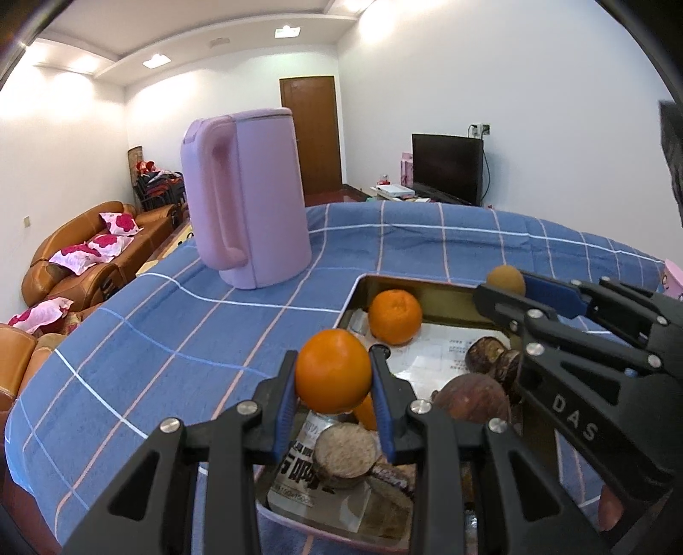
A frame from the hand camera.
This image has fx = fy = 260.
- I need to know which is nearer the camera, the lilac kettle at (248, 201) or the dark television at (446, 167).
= lilac kettle
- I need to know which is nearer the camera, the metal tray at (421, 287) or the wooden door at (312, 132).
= metal tray
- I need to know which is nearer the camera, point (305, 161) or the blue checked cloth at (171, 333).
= blue checked cloth at (171, 333)
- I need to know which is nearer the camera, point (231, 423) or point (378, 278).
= point (231, 423)
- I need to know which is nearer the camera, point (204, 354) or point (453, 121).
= point (204, 354)
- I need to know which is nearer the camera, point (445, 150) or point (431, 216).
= point (431, 216)
